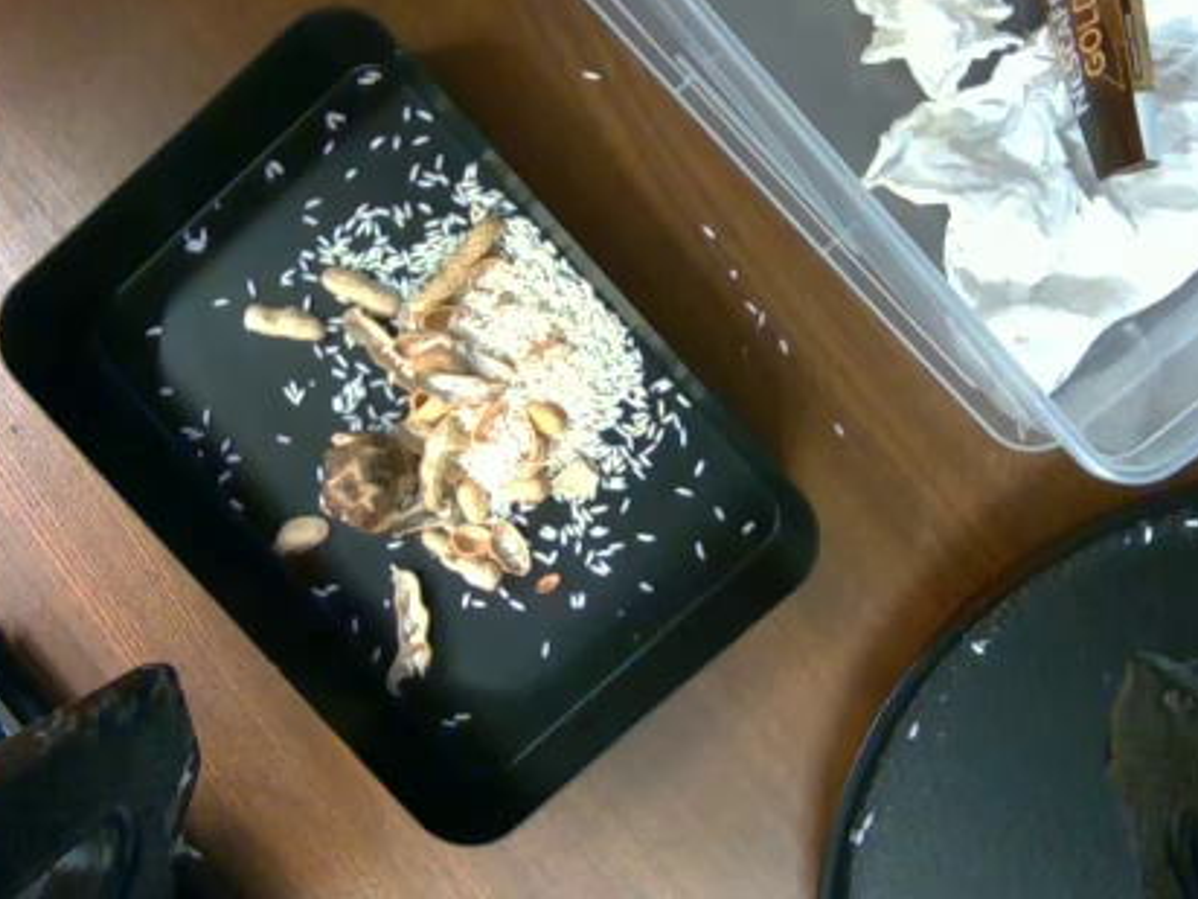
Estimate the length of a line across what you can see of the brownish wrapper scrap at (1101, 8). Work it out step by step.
Physical span ≈ 3.3 cm
Edges: (1048, 17), (1140, 2)
Apparent span = √((1140 - 1048)² + (17 - 2)²) = 93 px
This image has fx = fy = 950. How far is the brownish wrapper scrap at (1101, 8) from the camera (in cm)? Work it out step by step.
Distance from the camera = focal length × physical span / apparent span = 950 × 3.3 / 93 = 33.7 cm
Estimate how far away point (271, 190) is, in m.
0.366
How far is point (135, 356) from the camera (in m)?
0.373
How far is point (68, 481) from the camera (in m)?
0.382
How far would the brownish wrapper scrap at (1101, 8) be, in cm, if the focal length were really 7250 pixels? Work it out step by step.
Distance from the camera = focal length × physical span / apparent span = 7250 × 3.3 / 93 = 257.3 cm
